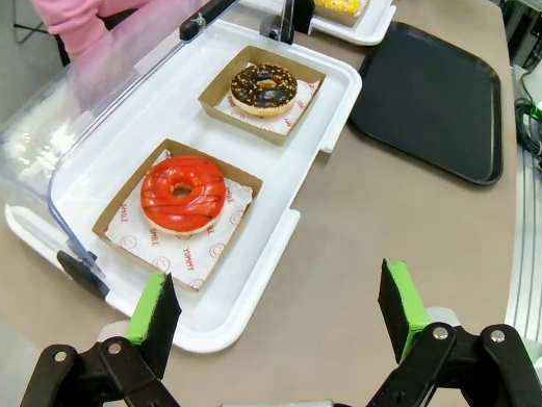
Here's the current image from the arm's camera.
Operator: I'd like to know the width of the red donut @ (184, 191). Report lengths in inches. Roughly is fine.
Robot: Roughly 4 in.
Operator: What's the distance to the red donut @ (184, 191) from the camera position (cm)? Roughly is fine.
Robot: 40 cm from the camera.
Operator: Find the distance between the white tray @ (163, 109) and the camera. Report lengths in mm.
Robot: 505 mm, roughly.
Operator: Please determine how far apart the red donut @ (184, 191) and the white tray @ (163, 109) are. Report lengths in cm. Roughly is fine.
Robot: Around 16 cm, point to point.
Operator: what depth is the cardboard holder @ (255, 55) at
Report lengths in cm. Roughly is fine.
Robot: About 55 cm.
